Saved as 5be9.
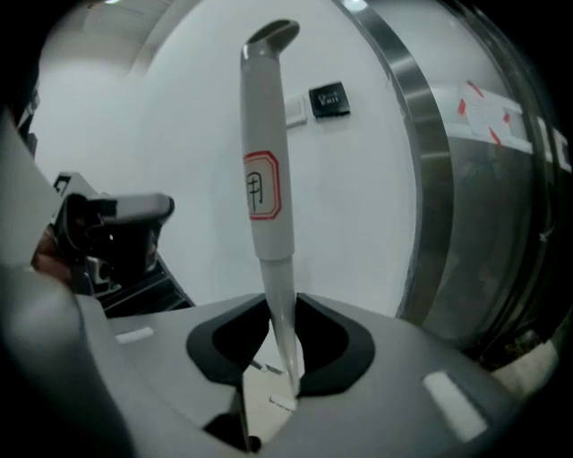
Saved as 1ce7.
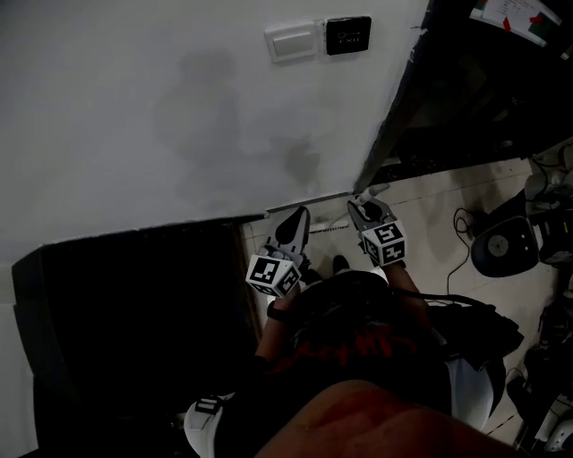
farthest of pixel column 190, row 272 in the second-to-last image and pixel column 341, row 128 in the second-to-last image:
Pixel column 190, row 272 in the second-to-last image
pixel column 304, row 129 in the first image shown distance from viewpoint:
0.28 m
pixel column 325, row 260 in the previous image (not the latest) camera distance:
0.34 m
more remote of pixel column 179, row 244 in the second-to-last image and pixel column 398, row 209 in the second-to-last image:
Pixel column 179, row 244 in the second-to-last image
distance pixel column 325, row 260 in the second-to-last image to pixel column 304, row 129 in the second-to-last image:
0.33 m
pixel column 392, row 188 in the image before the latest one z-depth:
0.23 m
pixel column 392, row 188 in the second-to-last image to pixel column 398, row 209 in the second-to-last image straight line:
0.05 m
